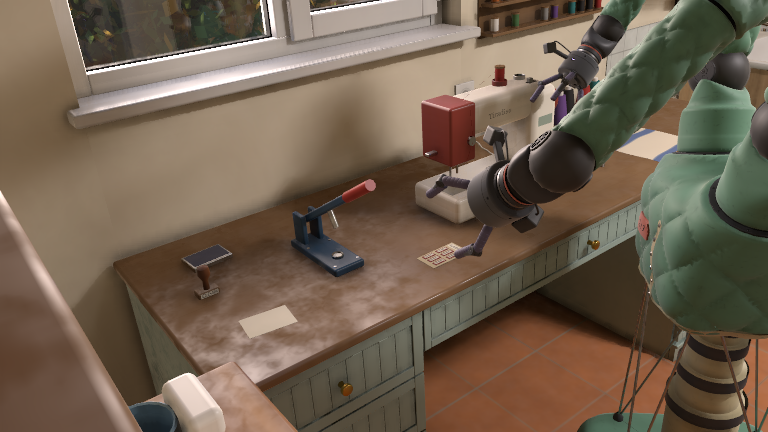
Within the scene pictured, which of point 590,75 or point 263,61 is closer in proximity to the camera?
point 590,75

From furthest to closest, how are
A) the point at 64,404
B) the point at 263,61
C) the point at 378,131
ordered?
the point at 378,131 → the point at 263,61 → the point at 64,404

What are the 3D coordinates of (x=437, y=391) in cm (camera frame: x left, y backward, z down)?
(-18.3, -220.2, 60.1)

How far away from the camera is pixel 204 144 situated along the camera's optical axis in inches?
63.50

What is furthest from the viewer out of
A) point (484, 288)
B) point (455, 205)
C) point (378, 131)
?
point (378, 131)

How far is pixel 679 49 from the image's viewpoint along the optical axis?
716 millimetres

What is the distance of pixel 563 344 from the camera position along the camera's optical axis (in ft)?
7.834

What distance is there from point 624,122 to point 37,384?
0.720m

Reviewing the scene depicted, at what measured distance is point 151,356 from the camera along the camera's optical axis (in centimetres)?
162.0

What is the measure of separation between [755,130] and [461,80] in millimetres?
1146

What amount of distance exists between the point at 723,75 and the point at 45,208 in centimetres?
146.9

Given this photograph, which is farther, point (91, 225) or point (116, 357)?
point (116, 357)

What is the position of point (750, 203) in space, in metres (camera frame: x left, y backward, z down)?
(-0.617, -1.083, -0.021)

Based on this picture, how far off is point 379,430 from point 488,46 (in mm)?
1293

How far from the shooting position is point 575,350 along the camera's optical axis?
235.3 centimetres

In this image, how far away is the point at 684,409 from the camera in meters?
1.456

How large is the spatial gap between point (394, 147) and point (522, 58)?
0.600 metres

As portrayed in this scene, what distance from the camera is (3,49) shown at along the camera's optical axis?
1287 millimetres

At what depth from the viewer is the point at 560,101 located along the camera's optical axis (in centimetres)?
220.2

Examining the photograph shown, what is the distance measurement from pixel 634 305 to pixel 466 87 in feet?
3.286

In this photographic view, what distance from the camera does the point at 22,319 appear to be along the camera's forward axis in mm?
132

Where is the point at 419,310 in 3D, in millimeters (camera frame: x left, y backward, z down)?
(-72, -1313, 193)

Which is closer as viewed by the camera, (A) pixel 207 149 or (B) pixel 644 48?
(B) pixel 644 48
